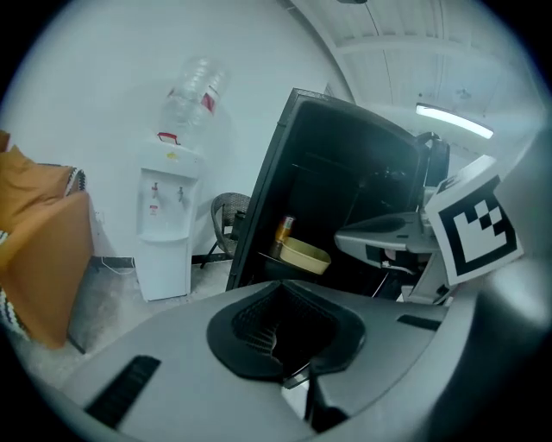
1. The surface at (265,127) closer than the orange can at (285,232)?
No.
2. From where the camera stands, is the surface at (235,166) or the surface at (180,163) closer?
The surface at (180,163), I think.
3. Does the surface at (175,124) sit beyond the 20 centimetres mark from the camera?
Yes.
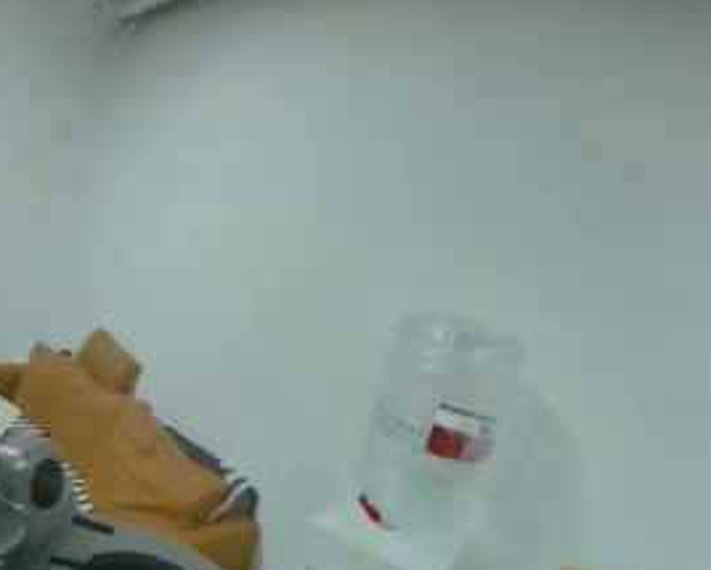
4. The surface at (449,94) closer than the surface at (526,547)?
No.
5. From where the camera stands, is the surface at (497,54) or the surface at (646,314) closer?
The surface at (646,314), I think.
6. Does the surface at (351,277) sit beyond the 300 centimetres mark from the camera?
No.
